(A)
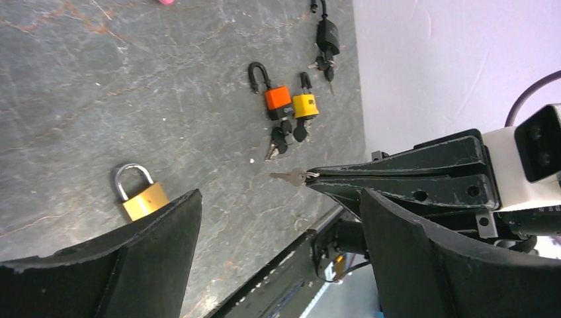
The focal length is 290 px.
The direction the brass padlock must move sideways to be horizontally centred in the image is right.
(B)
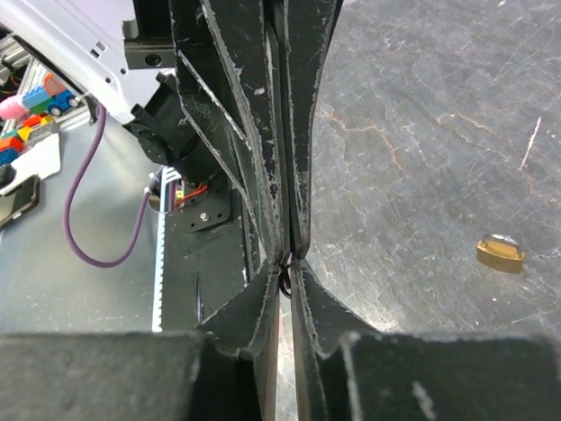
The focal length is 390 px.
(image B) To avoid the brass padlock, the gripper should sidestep left.
